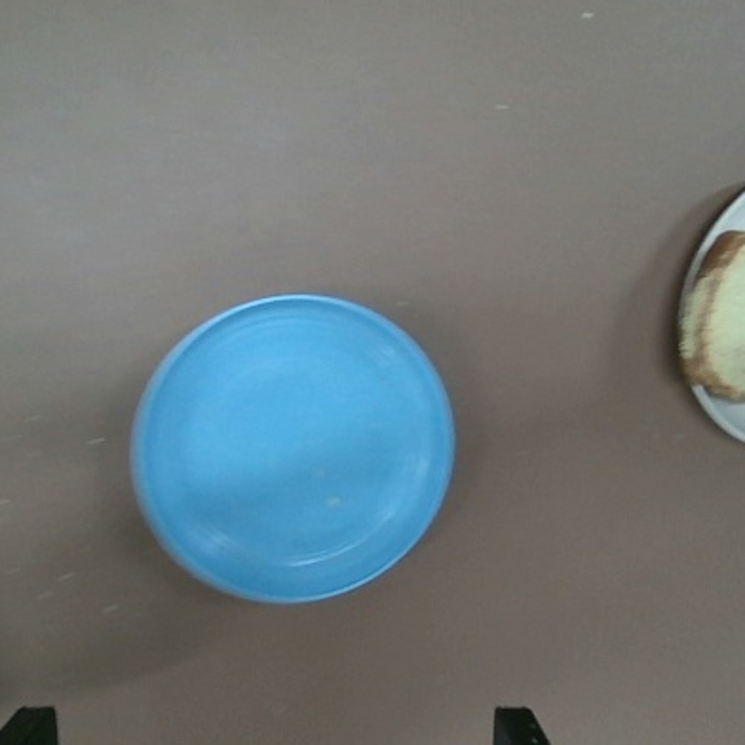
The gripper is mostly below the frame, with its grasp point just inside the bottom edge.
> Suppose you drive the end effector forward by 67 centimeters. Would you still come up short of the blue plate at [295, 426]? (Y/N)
N.
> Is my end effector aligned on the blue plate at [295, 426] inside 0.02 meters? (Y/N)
N.
